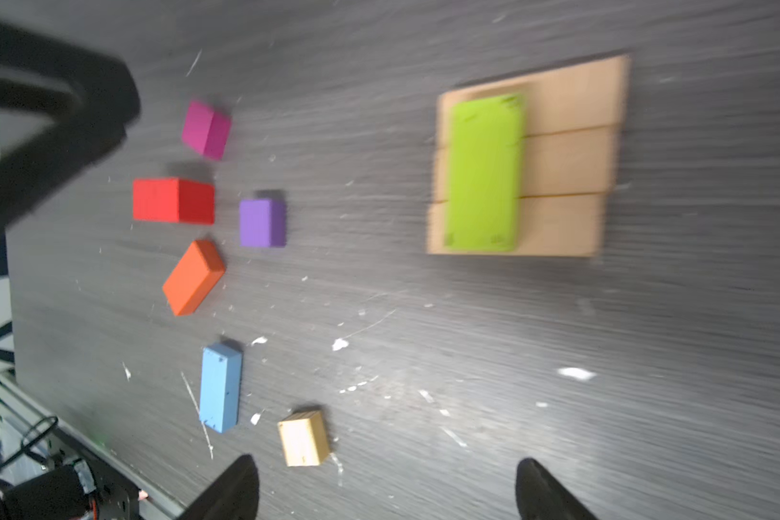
Would you mind estimating how wide the orange block @ <197, 274> is? In centimeters, please. Reply in plain English.
=> In reality, the orange block @ <197, 274> is 3.3 cm wide.
What length does the red rectangular block @ <174, 200> have? In centimeters, please. Reply in plain English.
=> End to end, the red rectangular block @ <174, 200> spans about 6.4 cm.
In the real world, how wide is the blue block @ <219, 398>? In centimeters, please. Reply in plain English.
=> The width of the blue block @ <219, 398> is 3.1 cm.
How much jaw opening does the lime green rectangular block @ <487, 122> require? In centimeters, please. Reply in plain English.
=> A gripper closing on the lime green rectangular block @ <487, 122> needs an opening of about 3.1 cm.
